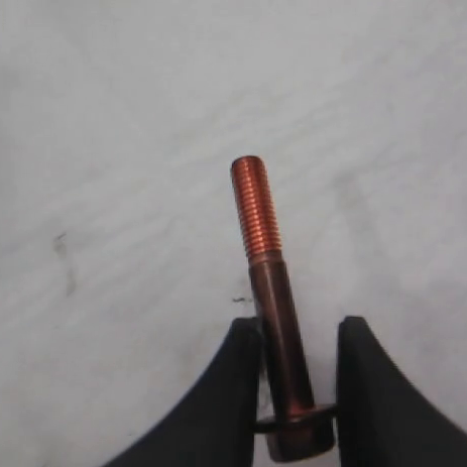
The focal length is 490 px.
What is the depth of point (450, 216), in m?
0.18
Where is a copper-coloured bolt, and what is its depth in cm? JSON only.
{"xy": [300, 428], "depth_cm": 10.3}
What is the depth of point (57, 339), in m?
0.18
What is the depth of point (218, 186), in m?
0.18
